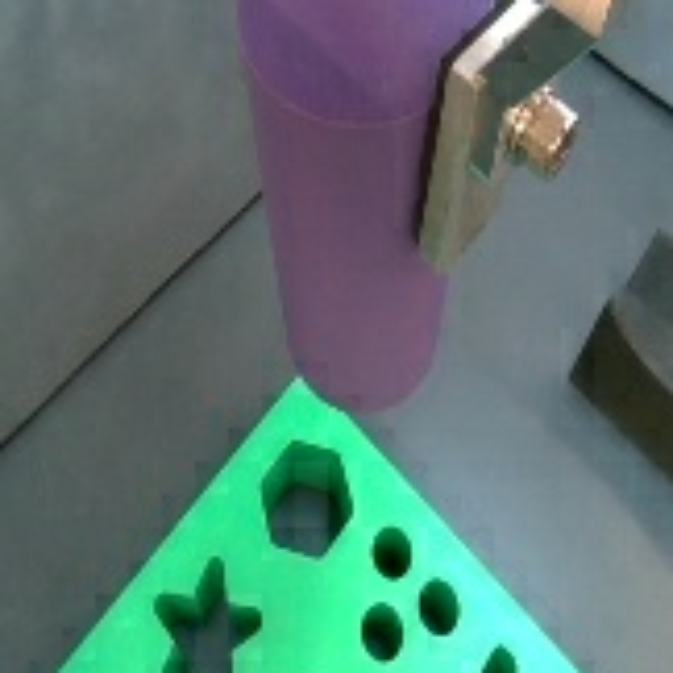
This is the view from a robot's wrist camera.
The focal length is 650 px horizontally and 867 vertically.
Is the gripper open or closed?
Can't tell; its jaws aren't clearly visible.
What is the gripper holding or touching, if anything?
Can't tell from this view.
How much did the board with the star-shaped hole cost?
I can't tell its price from the photo.
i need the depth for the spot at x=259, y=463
about 0.376 m
